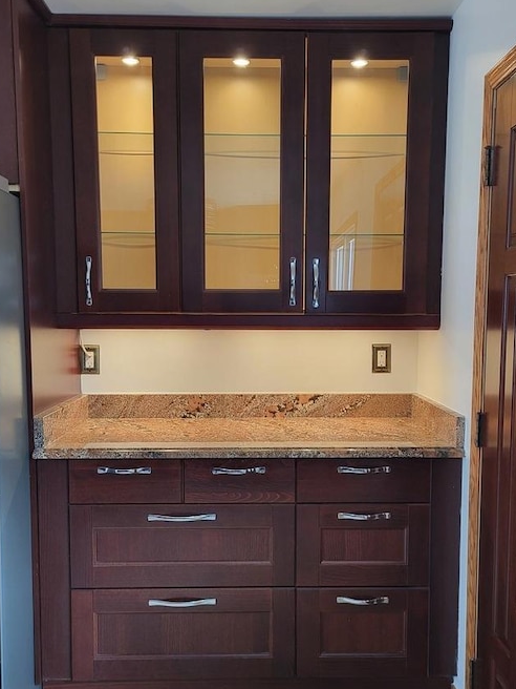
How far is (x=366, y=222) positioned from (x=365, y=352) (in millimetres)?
610

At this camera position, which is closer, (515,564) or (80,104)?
(515,564)

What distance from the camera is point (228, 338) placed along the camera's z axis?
2472mm

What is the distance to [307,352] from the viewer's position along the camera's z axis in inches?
98.0

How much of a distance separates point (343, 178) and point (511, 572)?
150 centimetres

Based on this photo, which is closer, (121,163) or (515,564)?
(515,564)

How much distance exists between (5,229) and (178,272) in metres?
0.64

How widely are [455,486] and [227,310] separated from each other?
1.08 m

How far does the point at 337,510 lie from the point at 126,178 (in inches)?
58.7

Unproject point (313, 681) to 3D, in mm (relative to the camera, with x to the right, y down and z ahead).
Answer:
(202, 1233, 1944)

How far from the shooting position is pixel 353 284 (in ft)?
7.16

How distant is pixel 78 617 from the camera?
1.91 m

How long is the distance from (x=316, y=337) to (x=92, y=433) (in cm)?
106

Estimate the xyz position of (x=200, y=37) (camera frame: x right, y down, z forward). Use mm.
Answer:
(-216, -1151, 2087)

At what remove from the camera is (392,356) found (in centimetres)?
249

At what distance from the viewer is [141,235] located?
2.15 m

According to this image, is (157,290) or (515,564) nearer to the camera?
(515,564)

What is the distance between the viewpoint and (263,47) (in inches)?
82.4

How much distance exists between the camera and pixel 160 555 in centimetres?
192

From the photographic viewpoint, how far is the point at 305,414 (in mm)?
2476

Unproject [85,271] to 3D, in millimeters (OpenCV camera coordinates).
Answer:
(-675, -284, 2130)
